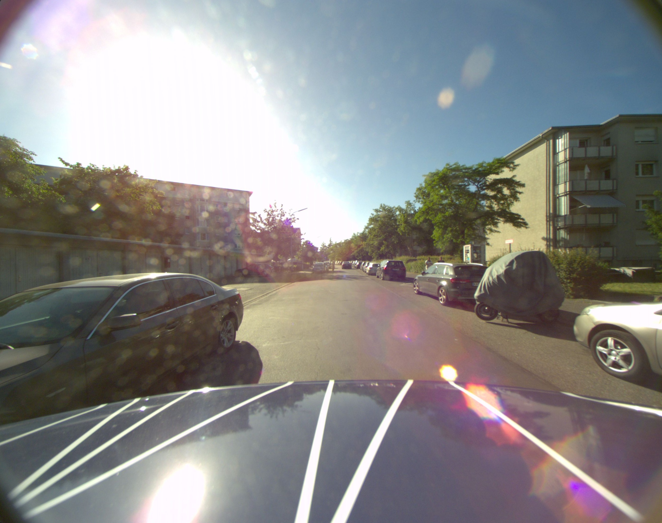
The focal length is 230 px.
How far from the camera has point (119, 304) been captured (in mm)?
2447

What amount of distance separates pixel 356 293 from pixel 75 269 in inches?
510

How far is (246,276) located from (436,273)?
22156 mm

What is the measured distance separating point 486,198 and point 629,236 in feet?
35.9

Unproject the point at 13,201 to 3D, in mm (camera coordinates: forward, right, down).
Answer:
(13282, -18191, -3596)

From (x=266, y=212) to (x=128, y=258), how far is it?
2465 centimetres

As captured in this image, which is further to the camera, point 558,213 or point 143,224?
point 143,224

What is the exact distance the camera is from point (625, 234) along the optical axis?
720 inches

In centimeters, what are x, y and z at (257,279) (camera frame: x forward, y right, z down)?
(2141, -687, 144)

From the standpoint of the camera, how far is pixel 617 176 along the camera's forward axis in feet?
60.1

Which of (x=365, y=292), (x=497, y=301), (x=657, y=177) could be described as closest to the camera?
(x=497, y=301)

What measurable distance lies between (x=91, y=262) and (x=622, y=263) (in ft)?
116

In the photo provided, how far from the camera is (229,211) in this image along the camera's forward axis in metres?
46.8

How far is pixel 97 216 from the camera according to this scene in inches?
773

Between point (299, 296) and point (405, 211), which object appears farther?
point (405, 211)

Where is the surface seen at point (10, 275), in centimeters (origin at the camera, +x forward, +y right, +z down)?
(841, -1165, 43)

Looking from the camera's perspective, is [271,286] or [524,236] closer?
[271,286]

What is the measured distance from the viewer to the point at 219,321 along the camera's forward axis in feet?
12.9

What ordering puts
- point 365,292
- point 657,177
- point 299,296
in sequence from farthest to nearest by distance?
point 657,177 > point 365,292 > point 299,296

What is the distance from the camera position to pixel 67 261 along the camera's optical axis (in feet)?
32.9

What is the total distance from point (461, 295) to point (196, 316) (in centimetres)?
683

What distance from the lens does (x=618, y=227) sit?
18331 mm

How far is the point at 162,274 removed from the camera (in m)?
15.5
